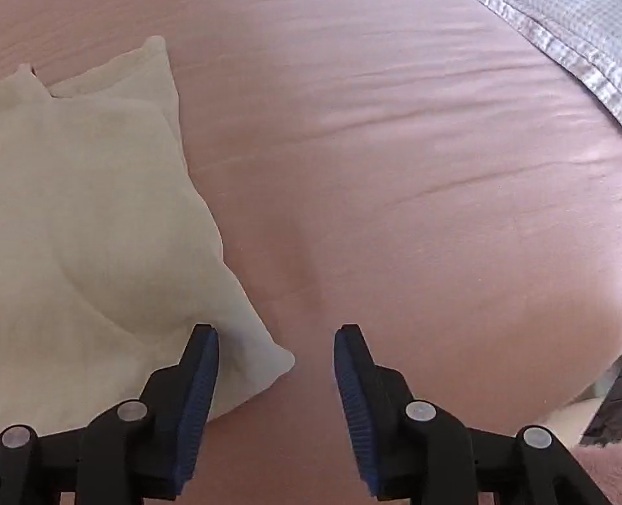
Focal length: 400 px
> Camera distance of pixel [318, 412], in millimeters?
118 millimeters.
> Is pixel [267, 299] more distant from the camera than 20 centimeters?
no
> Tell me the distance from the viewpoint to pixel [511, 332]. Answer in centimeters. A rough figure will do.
About 13 centimeters from the camera.
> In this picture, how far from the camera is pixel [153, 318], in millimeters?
Close to 125 millimeters.
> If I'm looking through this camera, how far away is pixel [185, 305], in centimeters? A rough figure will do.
It's 13 centimeters away.
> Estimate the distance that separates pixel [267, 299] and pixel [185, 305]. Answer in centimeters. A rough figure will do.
The distance is about 3 centimeters.
